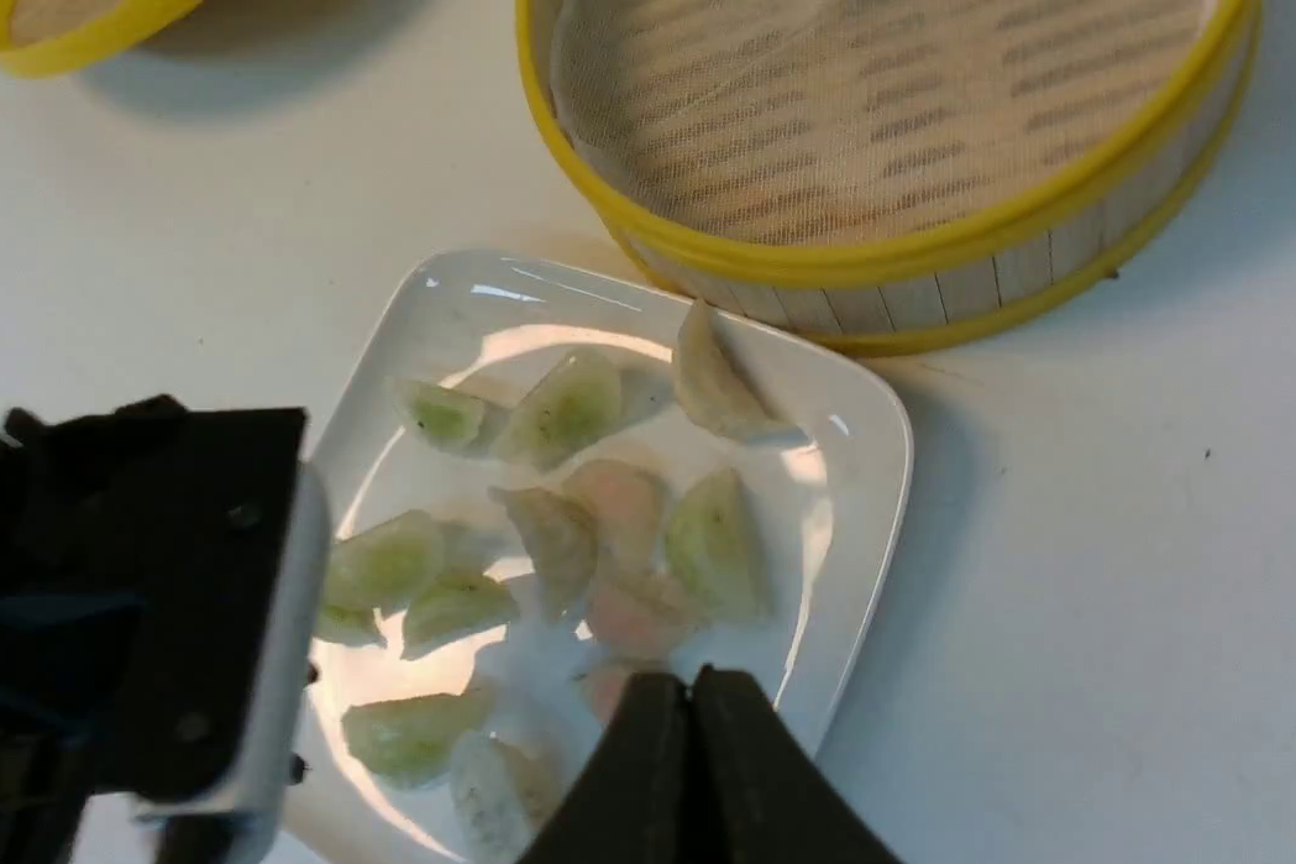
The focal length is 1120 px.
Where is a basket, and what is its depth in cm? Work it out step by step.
Position in the image: (887, 136)
Edges: (568, 178), (1202, 178)
Apparent span = 1202 - 568 = 634 px
Physical span ~ 21.5 cm
Distance = focal length * physical span / apparent span = 1120 * 21.5 / 634 = 38.0 cm
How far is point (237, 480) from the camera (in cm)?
24.6
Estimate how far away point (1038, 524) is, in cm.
37.4
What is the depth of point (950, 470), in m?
0.389
